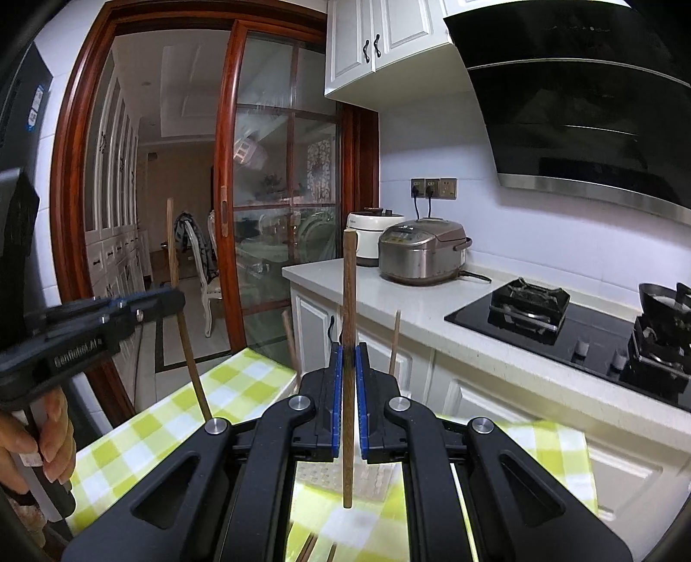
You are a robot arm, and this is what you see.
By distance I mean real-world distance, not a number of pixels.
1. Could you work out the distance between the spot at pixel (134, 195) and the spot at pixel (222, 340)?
~2197 mm.
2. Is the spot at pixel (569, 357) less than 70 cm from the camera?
Yes.
